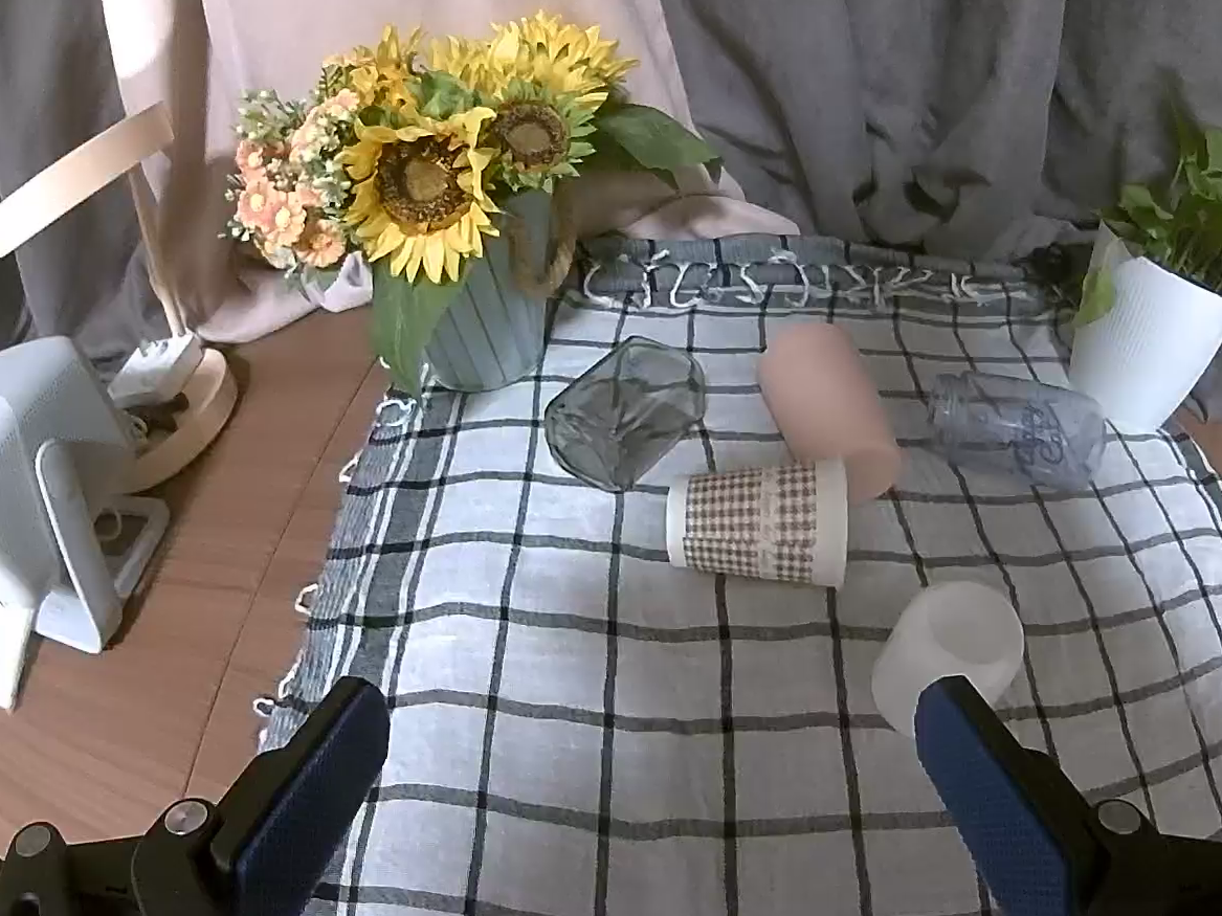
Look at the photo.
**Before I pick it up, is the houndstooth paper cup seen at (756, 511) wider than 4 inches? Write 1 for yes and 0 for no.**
0

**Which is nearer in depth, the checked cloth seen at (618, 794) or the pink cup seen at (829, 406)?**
checked cloth

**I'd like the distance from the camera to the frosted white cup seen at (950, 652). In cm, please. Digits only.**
25.3

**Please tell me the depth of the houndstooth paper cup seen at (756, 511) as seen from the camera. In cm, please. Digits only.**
32.1

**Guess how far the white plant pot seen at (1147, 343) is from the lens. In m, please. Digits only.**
0.380

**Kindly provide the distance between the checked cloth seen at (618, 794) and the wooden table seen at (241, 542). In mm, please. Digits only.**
319

